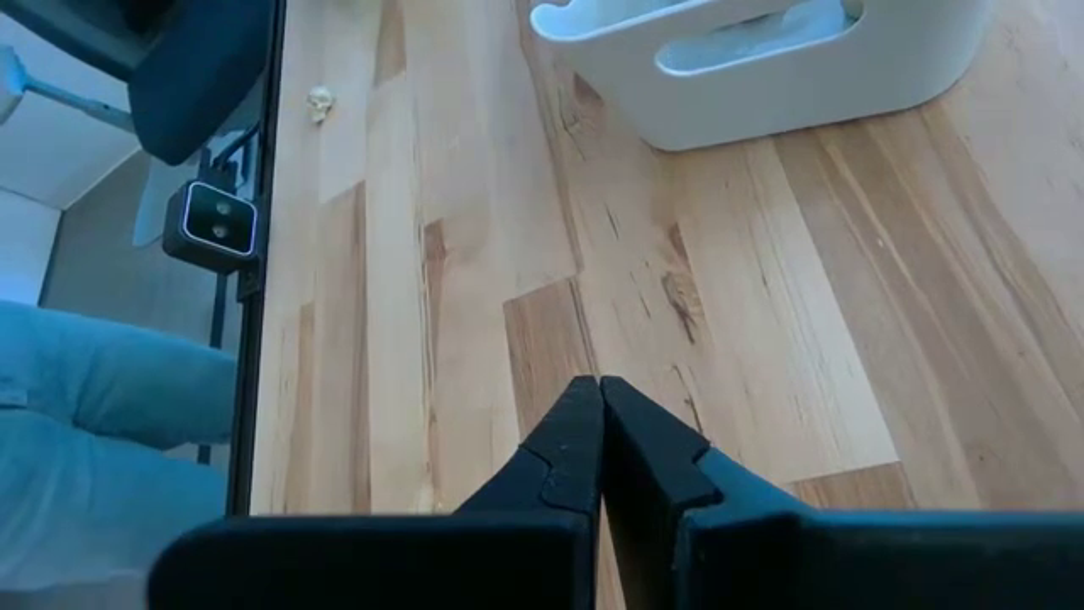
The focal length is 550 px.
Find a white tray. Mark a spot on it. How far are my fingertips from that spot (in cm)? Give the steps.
Where the fingertips would meet: at (606, 400), depth ≈ 10.9 cm
White tray: at (764, 68), depth ≈ 17.6 cm
Forward = object depth - fingertip depth = 17.6 - 10.9 = 6.7 cm
Right of the fingertips ≈ 5.7 cm
Down from the fingertips ≈ -9.5 cm
Distance = √(forward² + right² + down²) = √(6.7² + 5.7² + (-9.5)²) = 12.9 cm
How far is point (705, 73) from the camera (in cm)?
18.0
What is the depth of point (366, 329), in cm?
30.2
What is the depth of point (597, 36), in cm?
16.6
